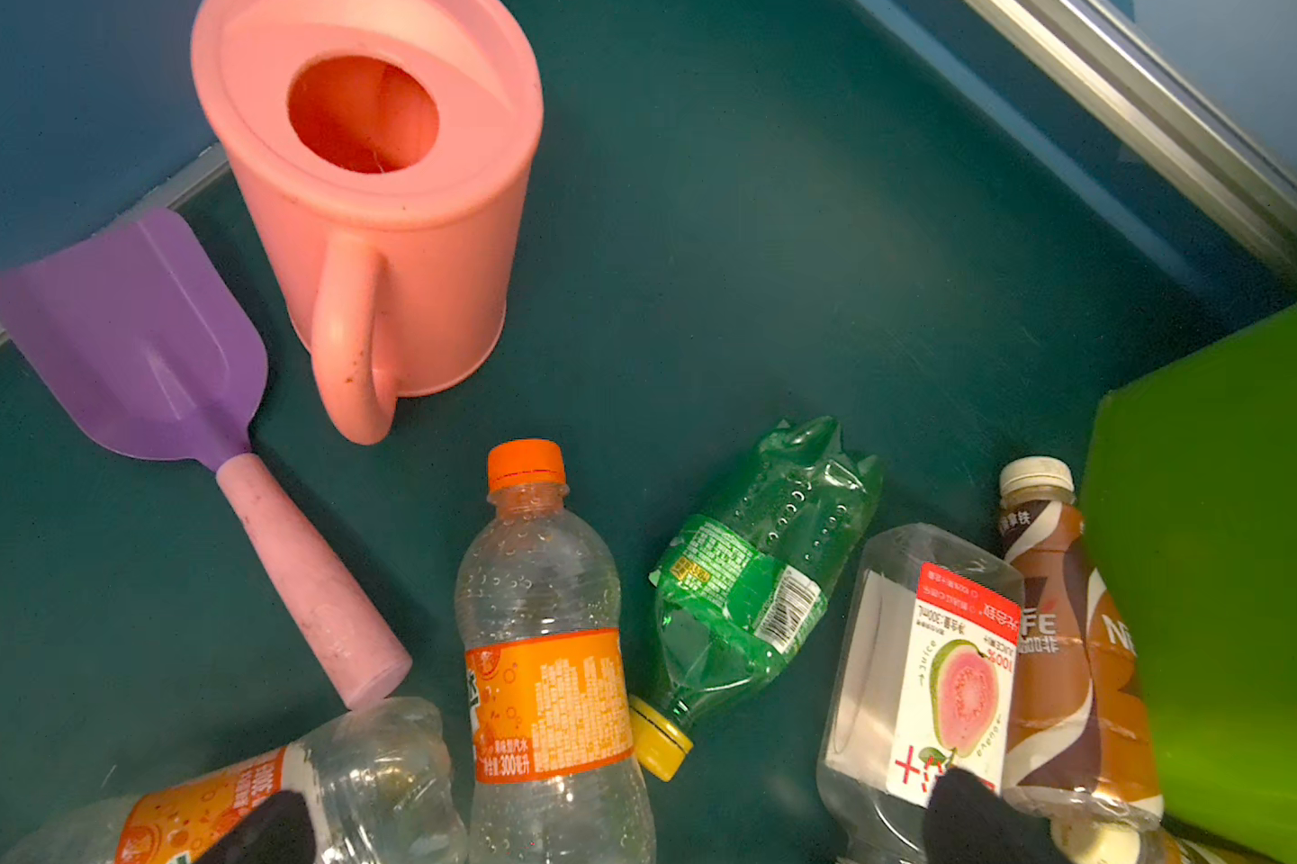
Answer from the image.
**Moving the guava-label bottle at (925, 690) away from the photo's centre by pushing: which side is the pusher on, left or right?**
left

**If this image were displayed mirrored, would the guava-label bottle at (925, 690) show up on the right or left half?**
left

